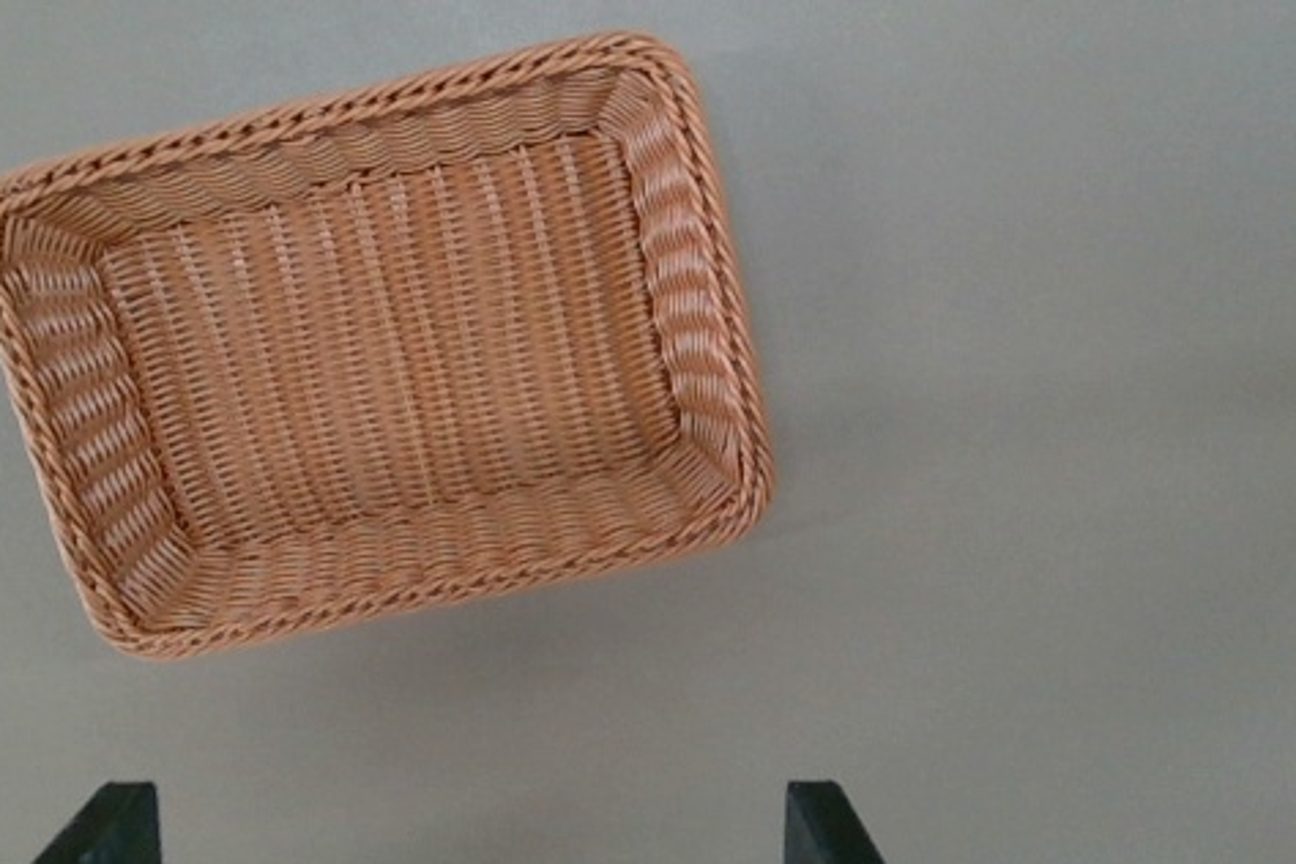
the brown basket real width (centimetres): 24.1
the brown basket major axis length (centimetres): 34.2
the brown basket distance to camera (centimetres): 54.9
